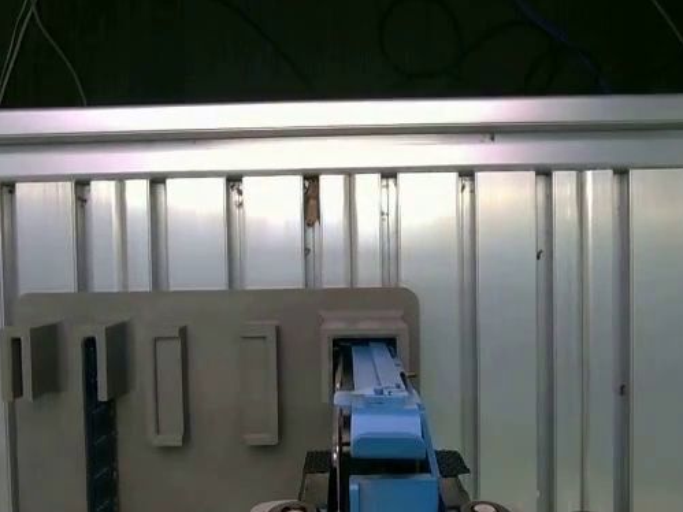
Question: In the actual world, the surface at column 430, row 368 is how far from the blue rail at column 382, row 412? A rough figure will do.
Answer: 14 cm

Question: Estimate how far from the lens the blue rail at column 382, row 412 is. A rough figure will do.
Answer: 14 cm

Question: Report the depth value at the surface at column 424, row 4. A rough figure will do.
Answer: 111 cm

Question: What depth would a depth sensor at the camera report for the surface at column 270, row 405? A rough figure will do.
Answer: 27 cm

